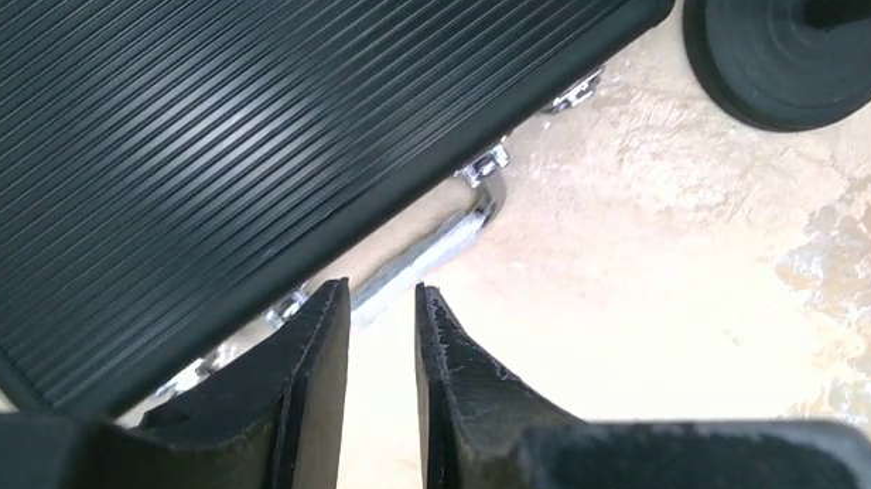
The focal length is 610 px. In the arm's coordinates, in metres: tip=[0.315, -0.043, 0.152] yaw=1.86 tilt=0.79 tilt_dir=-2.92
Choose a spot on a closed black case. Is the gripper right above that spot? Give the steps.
Closed black case: at (188, 75)
Where the gripper would land: (374, 229)
Gap right in the picture: about -0.067 m
Gap up in the picture: about 0.063 m
Picture right, in the arm's axes = (cos(yaw), sin(yaw)) = (cos(1.86), sin(1.86)) = (-0.285, 0.958)
Picture up, in the arm's axes = (-sin(yaw), cos(yaw)) = (-0.958, -0.285)
Move = gap right * picture right + gap up * picture up = -0.067 * (-0.285, 0.958) + 0.063 * (-0.958, -0.285) = (-0.041, -0.082) m
Goal = tip + move = (0.315, -0.043) + (-0.041, -0.082) = (0.274, -0.125) m
Distance to move = sqrt((-0.041)^2 + (-0.082)^2) = 0.092 m
Lined up (within 0.02 m)? 0.092 >= 0.02, so no
